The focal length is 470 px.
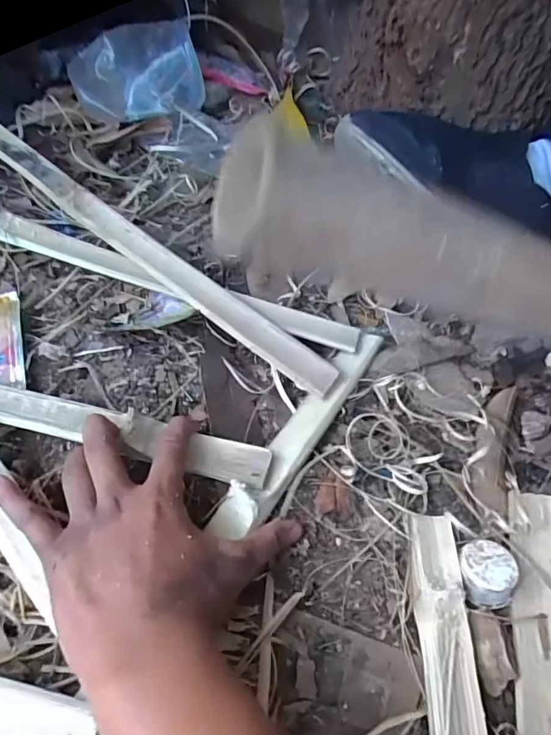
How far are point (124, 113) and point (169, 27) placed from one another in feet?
0.360

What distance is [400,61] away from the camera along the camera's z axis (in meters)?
0.463

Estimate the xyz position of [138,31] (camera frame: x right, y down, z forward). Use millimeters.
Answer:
(-162, -395, 554)

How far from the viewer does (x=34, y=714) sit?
21.3 cm

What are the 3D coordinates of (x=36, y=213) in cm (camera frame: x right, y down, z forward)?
(-25.0, -16.0, 48.5)

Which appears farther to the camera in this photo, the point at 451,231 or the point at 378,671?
the point at 378,671

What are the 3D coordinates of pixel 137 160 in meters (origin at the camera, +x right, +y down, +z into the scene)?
(-0.163, -0.244, 0.552)

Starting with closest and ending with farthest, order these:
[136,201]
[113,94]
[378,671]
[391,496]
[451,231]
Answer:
1. [451,231]
2. [378,671]
3. [391,496]
4. [136,201]
5. [113,94]

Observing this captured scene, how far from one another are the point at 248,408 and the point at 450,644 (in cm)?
20.0

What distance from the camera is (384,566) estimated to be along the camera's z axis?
0.298 m

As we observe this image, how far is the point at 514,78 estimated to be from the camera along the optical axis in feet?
1.336

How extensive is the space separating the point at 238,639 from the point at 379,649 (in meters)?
0.080

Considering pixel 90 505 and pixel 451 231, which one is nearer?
pixel 451 231

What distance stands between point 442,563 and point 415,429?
10.2cm

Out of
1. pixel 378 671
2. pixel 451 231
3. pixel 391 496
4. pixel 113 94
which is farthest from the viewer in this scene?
pixel 113 94

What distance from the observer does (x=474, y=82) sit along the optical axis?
0.422 m

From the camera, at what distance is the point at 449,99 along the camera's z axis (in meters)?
0.441

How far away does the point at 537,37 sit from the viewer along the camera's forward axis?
1.264ft

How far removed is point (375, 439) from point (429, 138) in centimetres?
25.6

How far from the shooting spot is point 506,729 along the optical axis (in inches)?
9.55

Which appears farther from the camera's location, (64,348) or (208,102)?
(208,102)

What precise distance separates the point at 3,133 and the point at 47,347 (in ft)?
0.788

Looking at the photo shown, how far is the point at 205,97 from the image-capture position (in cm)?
58.1
